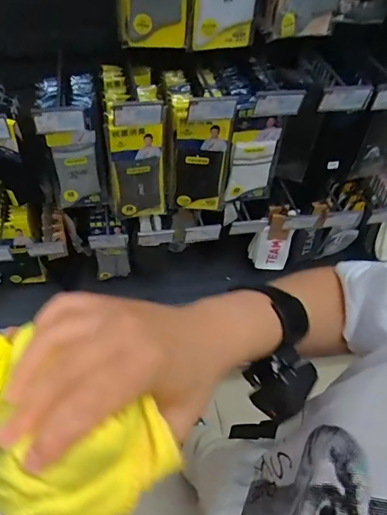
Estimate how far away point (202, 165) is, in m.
0.81
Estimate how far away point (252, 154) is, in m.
0.86
